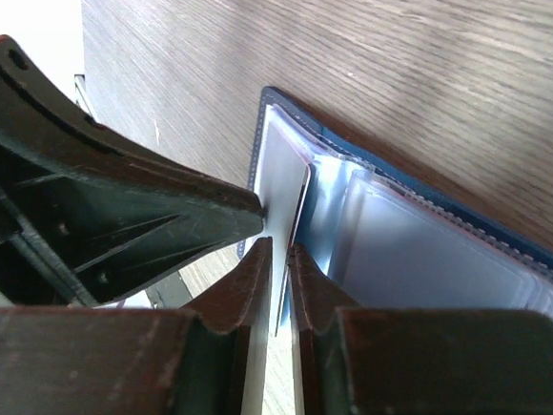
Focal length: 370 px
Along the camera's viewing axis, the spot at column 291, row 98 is 6 inches out.
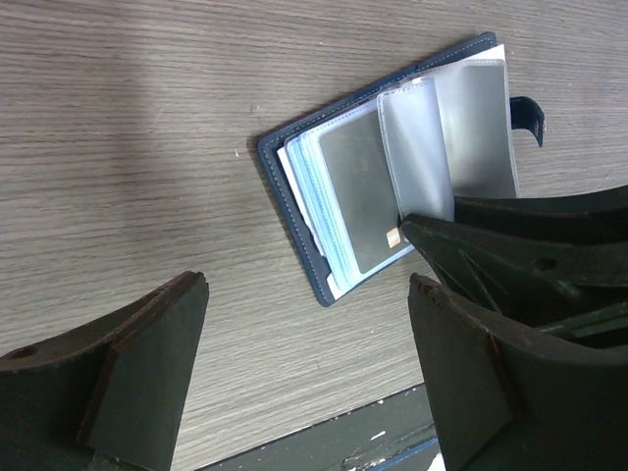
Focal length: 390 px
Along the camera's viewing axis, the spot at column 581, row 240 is 7 inches out.
